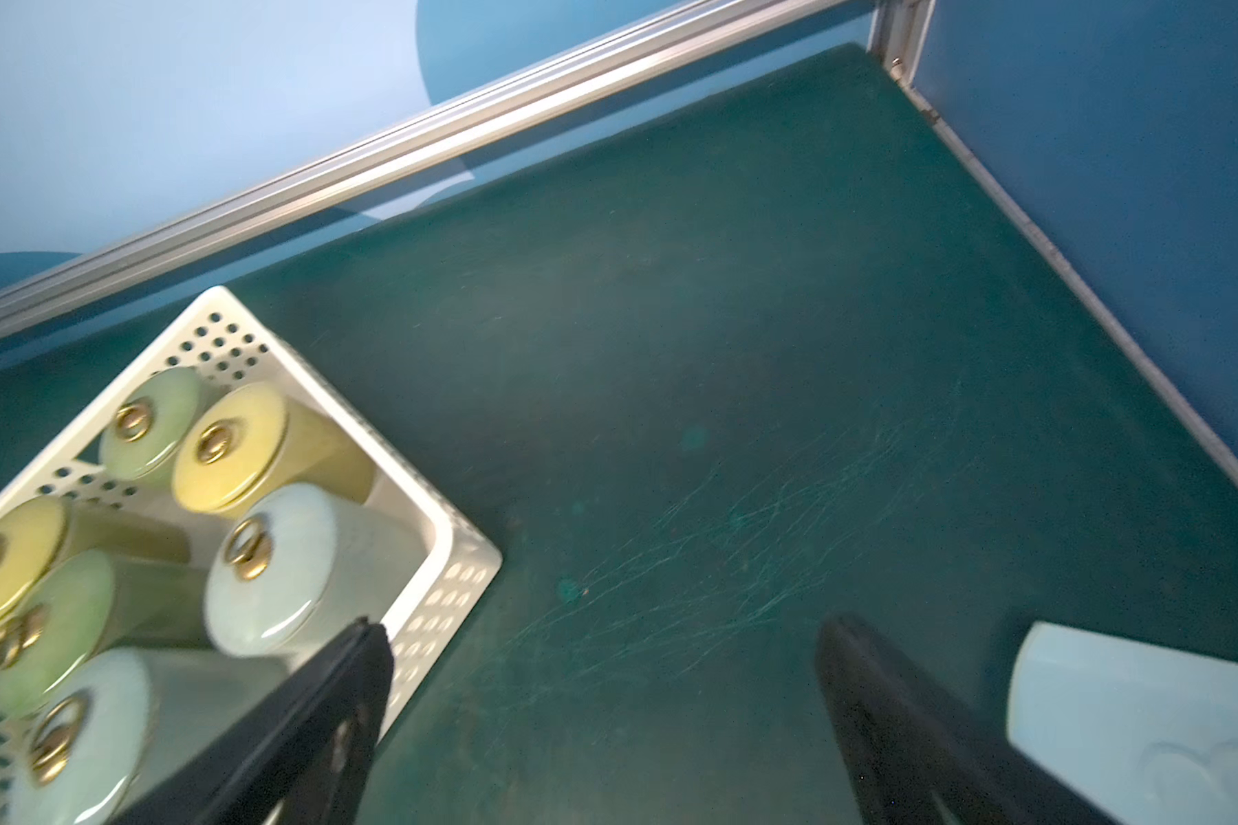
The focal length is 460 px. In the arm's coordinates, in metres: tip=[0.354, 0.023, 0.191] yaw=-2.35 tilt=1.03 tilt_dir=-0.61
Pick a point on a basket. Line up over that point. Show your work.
Basket: pixel (448, 606)
Going straight down, the gripper lands at: (686, 682)
Offset right in the picture ~ -0.126 m
Offset up in the picture ~ 0.034 m
Picture right, in the arm's axes = (cos(yaw), sin(yaw)) = (cos(-2.35), sin(-2.35)) = (-0.703, -0.711)
Picture up, in the arm's axes = (-sin(yaw), cos(yaw)) = (0.711, -0.703)
Move = offset right * picture right + offset up * picture up = -0.126 * (-0.703, -0.711) + 0.034 * (0.711, -0.703) = (0.113, 0.066) m
New position = tip + move = (0.354, 0.023) + (0.113, 0.066) = (0.467, 0.089) m
Length of the move = sqrt(0.113**2 + 0.066**2) = 0.131 m
Already lined up (within 0.02 m)? 0.131 >= 0.02, so no
